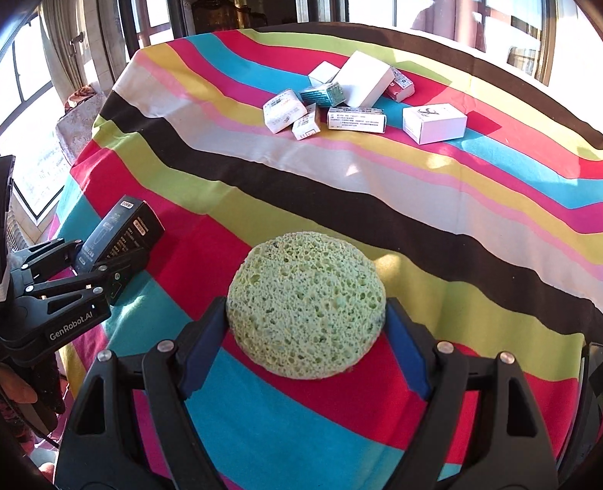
When you look at this picture and think about how far things are from the camera, which would you say is nearer, the white box near (433, 123) or pixel (313, 280)?
a) pixel (313, 280) b) the white box near (433, 123)
a) pixel (313, 280)
distance from camera to the round green sponge near (305, 303)?
a) 6.2 cm b) 10.4 cm c) 17.4 cm d) 3.7 cm
b) 10.4 cm
dist the white box near (433, 123) to the round green sponge near (305, 303)?
a) 26.2 cm b) 14.7 cm c) 8.3 cm
a) 26.2 cm
